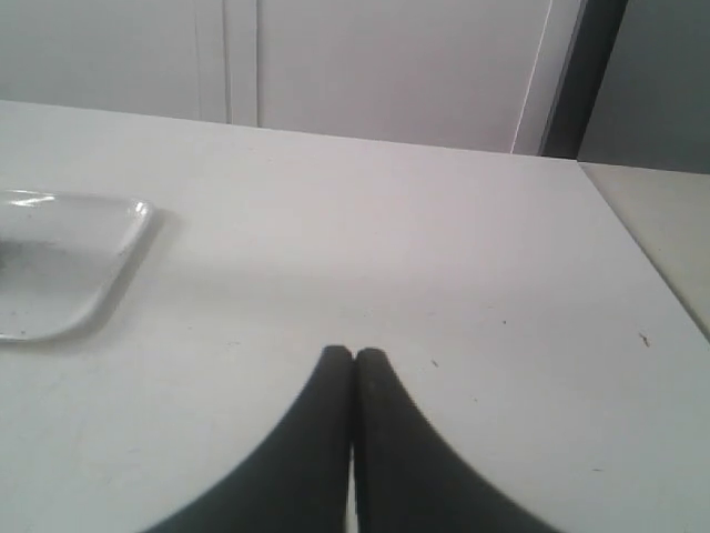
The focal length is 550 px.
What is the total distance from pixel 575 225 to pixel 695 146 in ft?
2.026

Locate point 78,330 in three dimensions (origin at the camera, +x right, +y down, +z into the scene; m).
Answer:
(-0.183, 0.058, 0.367)

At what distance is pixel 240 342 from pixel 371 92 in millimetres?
856

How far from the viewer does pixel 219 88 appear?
45.53 inches

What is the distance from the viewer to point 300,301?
0.417 m

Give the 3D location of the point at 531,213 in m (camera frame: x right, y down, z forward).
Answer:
(0.189, -0.032, 0.580)

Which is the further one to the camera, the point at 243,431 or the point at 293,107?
the point at 293,107

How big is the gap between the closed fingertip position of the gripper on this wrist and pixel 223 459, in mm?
207

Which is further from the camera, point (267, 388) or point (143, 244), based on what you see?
point (143, 244)

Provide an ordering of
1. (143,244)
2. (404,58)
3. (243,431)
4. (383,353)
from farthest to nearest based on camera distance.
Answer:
(404,58) → (143,244) → (383,353) → (243,431)

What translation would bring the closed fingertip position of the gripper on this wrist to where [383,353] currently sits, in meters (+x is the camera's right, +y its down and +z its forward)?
(0.021, 0.044, 0.256)

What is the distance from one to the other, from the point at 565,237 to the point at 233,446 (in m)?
0.385

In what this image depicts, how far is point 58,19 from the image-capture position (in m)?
1.110

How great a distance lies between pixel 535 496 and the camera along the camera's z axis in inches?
11.61

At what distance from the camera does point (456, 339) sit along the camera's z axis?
0.397 m

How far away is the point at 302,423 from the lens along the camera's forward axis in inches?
3.30

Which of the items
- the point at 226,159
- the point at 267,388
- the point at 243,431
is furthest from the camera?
the point at 226,159

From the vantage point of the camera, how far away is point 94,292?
15.70 inches

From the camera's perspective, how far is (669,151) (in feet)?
3.370

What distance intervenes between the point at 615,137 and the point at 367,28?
1.694ft

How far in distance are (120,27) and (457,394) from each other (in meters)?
1.069

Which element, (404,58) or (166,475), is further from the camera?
(404,58)

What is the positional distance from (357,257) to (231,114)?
2.654 feet

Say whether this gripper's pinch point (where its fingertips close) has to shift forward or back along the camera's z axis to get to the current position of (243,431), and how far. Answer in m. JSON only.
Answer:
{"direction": "forward", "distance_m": 0.192}

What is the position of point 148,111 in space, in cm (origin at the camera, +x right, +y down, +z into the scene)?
(-44.5, -28.6, 119.3)

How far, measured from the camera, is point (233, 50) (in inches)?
43.90

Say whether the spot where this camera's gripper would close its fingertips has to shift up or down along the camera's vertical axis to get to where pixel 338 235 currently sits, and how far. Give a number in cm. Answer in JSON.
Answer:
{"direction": "up", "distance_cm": 3.9}
